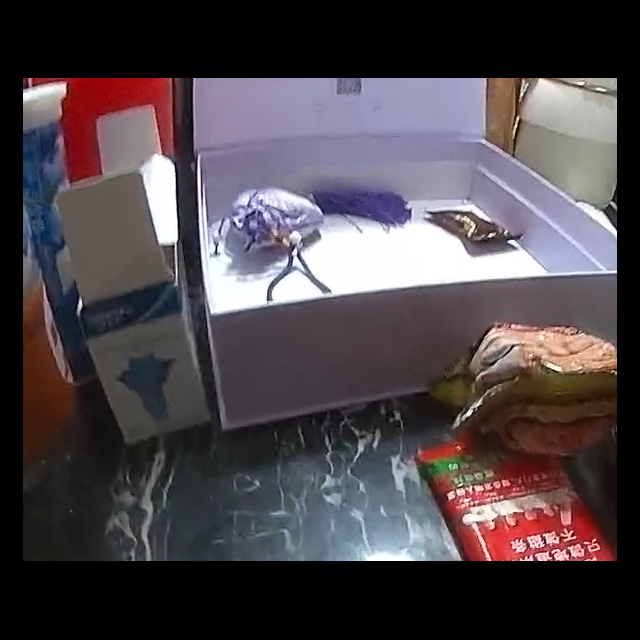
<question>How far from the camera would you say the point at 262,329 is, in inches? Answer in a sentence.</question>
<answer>The distance from the camera to the point at 262,329 is 8.8 inches.</answer>
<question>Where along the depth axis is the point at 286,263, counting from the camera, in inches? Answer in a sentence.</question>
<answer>The point at 286,263 sits 14.2 inches from the camera.</answer>
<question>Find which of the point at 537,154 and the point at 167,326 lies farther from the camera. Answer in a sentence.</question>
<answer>Of the point at 537,154 and the point at 167,326, the one sitting further away is the point at 537,154.</answer>
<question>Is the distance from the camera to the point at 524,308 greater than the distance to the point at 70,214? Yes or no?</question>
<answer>yes</answer>
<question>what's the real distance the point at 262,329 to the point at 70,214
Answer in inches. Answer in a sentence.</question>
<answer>The point at 262,329 and the point at 70,214 are 3.5 inches apart.</answer>
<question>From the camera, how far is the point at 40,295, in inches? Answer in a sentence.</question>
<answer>From the lens, the point at 40,295 is about 8.5 inches away.</answer>
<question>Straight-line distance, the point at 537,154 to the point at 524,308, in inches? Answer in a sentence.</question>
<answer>In the real scene, the point at 537,154 and the point at 524,308 are separated by 9.5 inches, point to point.</answer>
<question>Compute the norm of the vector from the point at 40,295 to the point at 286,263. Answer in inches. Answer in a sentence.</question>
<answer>The Euclidean distance from the point at 40,295 to the point at 286,263 measures 6.9 inches.</answer>
